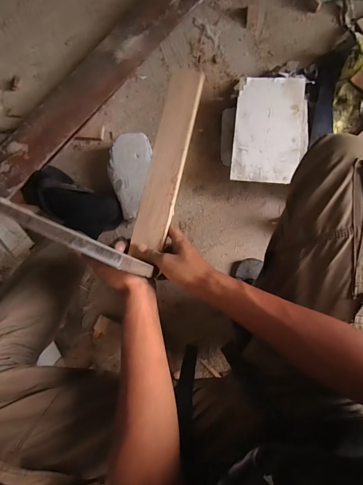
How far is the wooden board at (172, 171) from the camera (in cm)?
51.0
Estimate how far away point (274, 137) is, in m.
0.702
